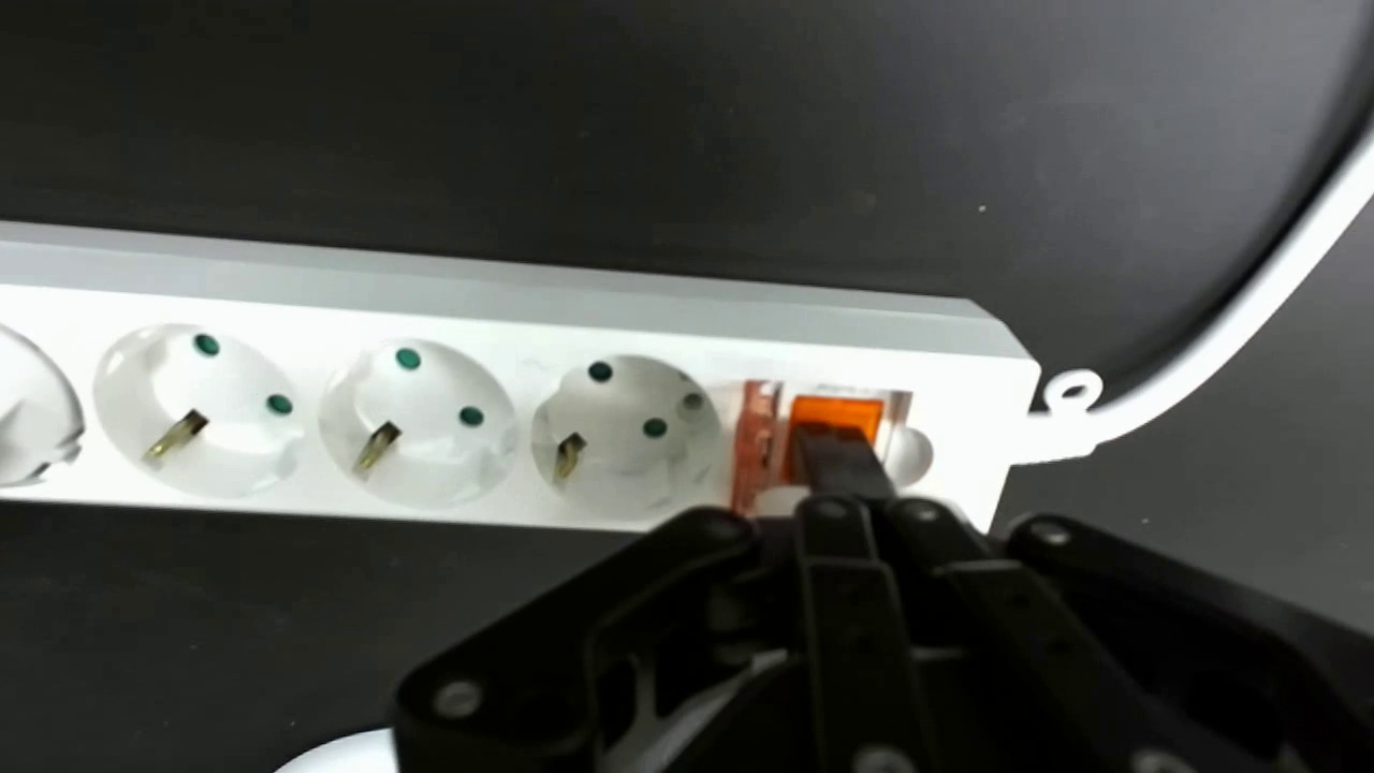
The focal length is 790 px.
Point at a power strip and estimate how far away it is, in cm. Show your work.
Position in the image: (217, 363)
Edges: (505, 523), (521, 265)
Size in the image = sqrt((521 - 505)^2 + (523 - 265)^2) = 258 px
Actual size: about 5.8 cm
Distance = focal length * actual size / size in the image = 790 * 5.8 / 258 = 17.8 cm
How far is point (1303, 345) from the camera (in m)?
0.208
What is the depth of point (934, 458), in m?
0.171
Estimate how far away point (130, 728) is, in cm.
24.4
